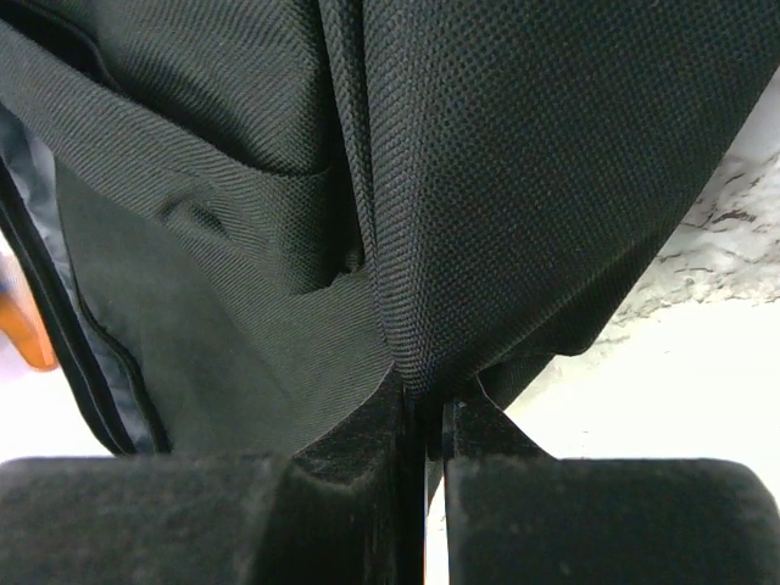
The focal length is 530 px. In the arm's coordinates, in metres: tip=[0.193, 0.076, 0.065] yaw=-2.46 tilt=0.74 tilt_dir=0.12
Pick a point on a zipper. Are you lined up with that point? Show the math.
Zipper: at (94, 399)
Going straight down, the gripper lands at: (536, 290)
Gap right in the image ~ -0.245 m
Gap up in the image ~ -0.115 m
Image right, in the arm's axes = (cos(yaw), sin(yaw)) = (cos(-2.46), sin(-2.46)) = (-0.777, -0.630)
Image up, in the arm's axes = (-sin(yaw), cos(yaw)) = (0.630, -0.777)
Move = gap right * image right + gap up * image up = -0.245 * (-0.777, -0.630) + (-0.115) * (0.630, -0.777) = (0.118, 0.244) m
Target = tip + move = (0.193, 0.076) + (0.118, 0.244) = (0.311, 0.320) m
Distance to move = sqrt(0.118**2 + 0.244**2) = 0.271 m
Lined up (within 0.02 m)? 0.271 >= 0.02, so no
